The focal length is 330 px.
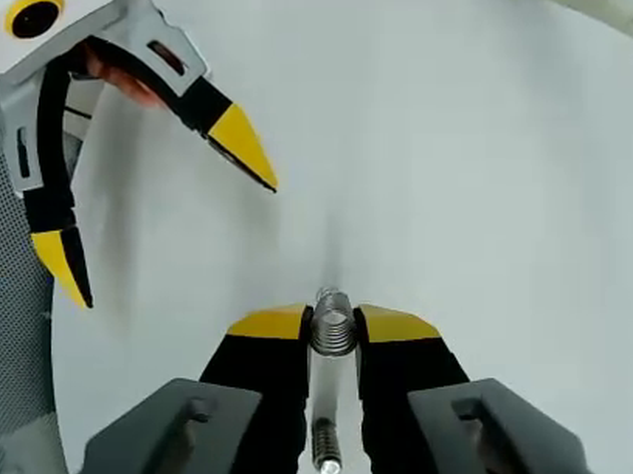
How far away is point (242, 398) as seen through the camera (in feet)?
0.225

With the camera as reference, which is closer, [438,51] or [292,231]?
[292,231]

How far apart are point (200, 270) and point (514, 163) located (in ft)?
0.879

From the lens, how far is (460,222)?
236 mm

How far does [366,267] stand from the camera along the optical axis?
0.736 ft

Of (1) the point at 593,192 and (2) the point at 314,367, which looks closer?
(2) the point at 314,367

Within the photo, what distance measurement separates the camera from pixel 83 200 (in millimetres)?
220

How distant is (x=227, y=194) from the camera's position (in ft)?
0.752

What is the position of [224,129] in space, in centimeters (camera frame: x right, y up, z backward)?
(-4.5, 5.1, -14.9)

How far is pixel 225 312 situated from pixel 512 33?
0.402m

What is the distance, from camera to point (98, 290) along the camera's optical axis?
0.676 ft

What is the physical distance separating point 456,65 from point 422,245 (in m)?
0.180

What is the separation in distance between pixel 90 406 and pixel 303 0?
0.418m

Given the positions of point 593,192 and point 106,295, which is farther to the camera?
point 593,192

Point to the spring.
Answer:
(334,327)

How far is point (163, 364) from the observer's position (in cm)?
19.9

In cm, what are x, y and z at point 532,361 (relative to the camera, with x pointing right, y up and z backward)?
(17.2, -11.1, -21.4)

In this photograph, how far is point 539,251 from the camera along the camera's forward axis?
23.5 cm
